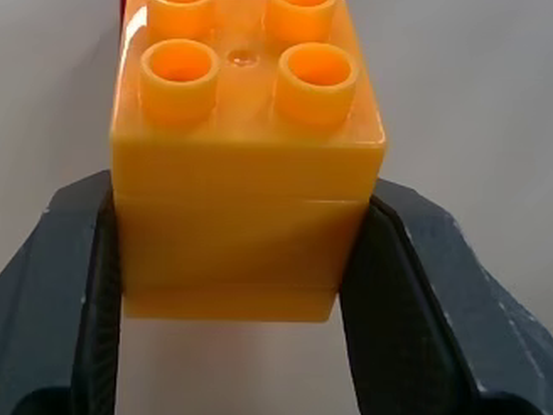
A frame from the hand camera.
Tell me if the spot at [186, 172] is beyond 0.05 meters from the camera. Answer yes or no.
yes
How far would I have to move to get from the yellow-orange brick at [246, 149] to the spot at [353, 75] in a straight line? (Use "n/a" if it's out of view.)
~0.015 meters
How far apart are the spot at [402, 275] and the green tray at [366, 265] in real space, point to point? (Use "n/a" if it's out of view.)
n/a
